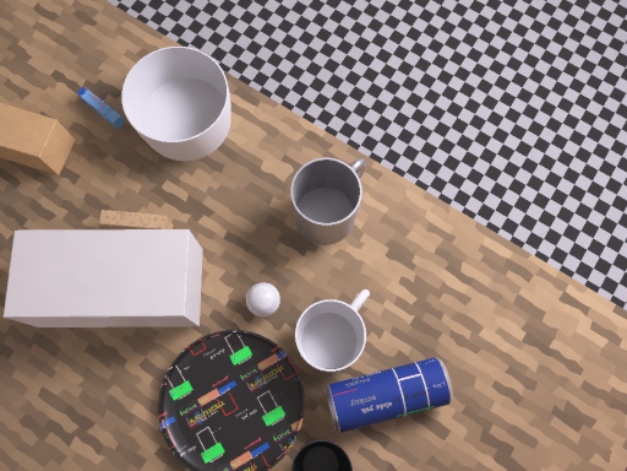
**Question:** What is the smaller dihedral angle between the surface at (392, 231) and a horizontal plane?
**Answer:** About 0 degrees

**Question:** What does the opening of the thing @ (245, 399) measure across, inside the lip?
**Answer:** About 0.16 m

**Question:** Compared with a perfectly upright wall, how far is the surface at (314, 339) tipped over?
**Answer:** About 90 degrees

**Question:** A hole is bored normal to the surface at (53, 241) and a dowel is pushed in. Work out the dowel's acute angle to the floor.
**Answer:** About 90 degrees

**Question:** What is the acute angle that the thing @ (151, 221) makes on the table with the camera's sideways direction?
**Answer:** About 5 degrees

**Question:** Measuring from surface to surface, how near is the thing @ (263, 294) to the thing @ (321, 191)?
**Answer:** About 0.07 m

